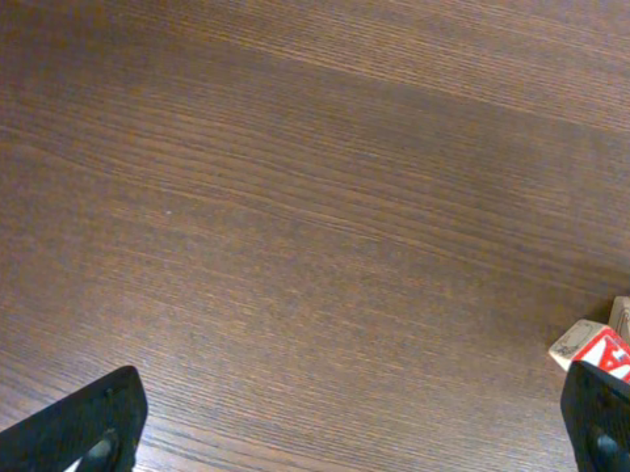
est. distance pixel (145, 287) to pixel (591, 265) (mm): 288
more remote of pixel (591, 265) and pixel (4, 87): pixel (4, 87)
line length pixel (311, 420) to pixel (4, 87) (mm): 313
estimated 3D distance, pixel (449, 135) to pixel (488, 84) (mm): 43
